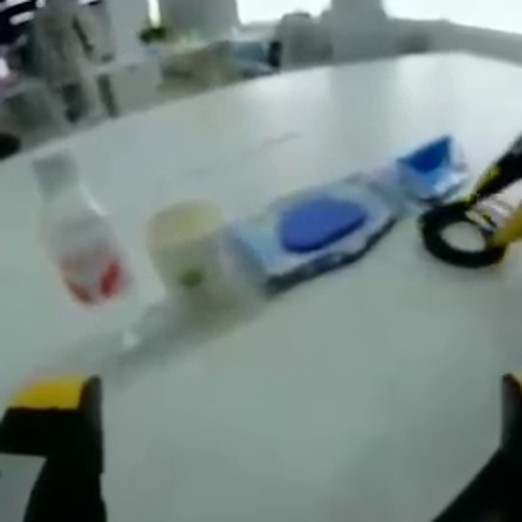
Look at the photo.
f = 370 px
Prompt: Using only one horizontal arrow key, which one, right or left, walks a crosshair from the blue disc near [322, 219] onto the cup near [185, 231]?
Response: left

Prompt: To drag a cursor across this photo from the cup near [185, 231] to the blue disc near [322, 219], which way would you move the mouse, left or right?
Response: right

